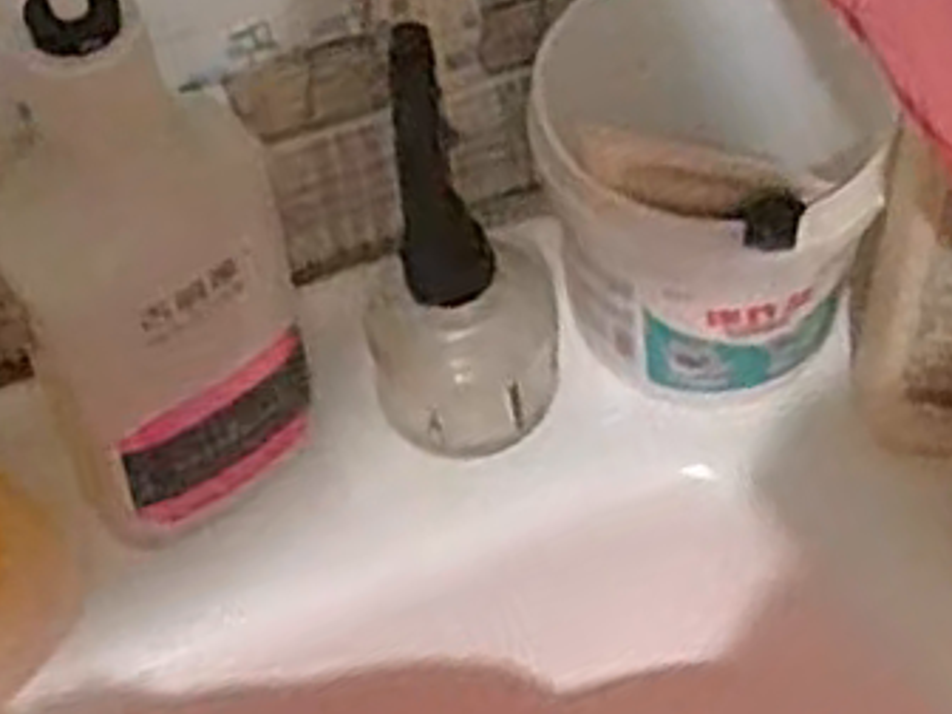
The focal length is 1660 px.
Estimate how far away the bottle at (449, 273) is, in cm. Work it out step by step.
Edges: (428, 29), (428, 453)
True size ~ 14.7 cm
Size in pixels = 453 - 29 = 424 px
Depth = focal length * true size / size in pixels = 1660 * 14.7 / 424 = 57.6 cm
